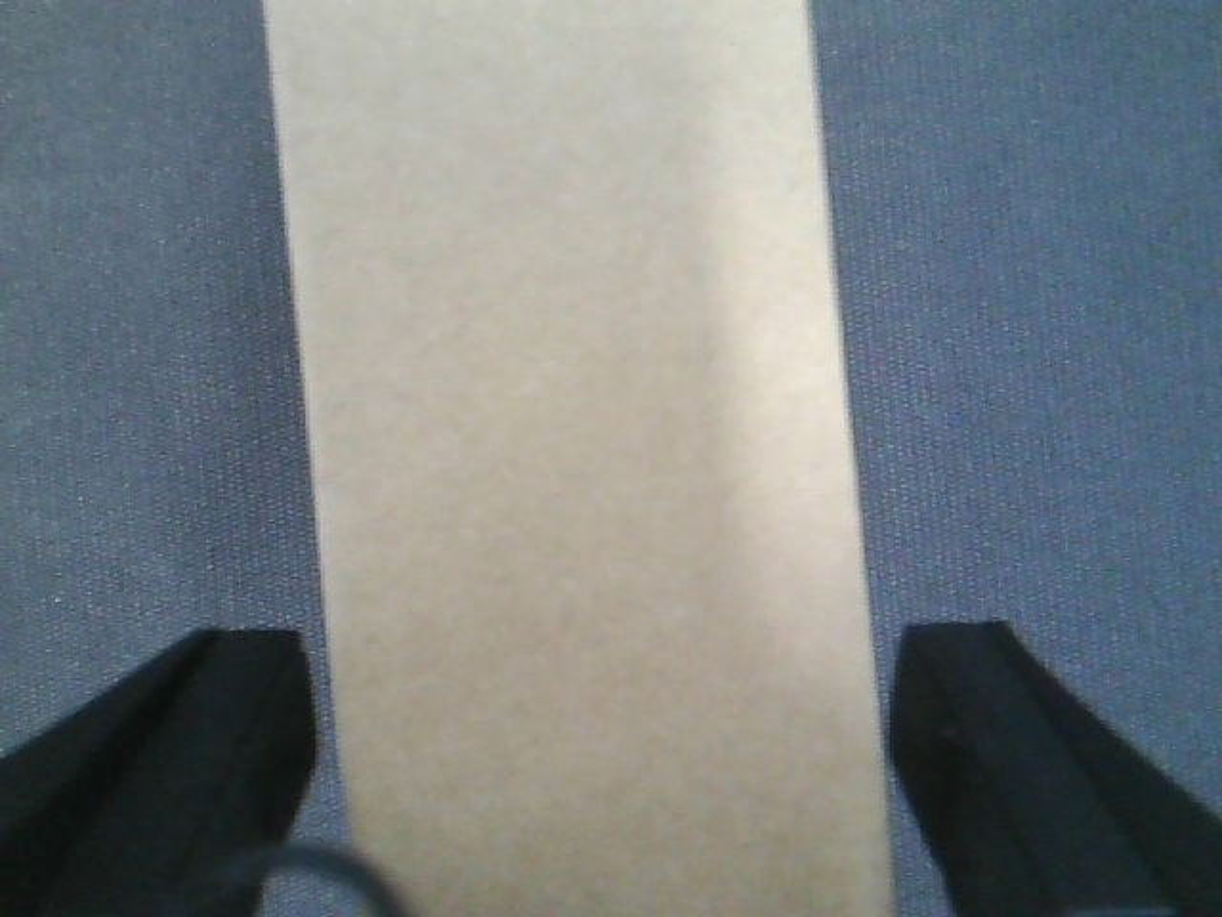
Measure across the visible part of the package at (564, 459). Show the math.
Actual size ≈ 5.6 cm
Edges: (314, 484), (850, 431)
Size in the image = √((850 - 314)² + (484 - 431)²) = 539 px
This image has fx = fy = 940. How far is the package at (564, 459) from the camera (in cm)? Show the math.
Depth = focal length · actual size / size in the image = 940 · 5.6 / 539 = 9.8 cm
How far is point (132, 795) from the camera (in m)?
0.077
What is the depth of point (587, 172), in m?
0.100
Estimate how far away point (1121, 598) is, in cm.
23.6
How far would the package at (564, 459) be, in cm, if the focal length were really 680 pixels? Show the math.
Depth = focal length · actual size / size in the image = 680 · 5.6 / 539 = 7.1 cm
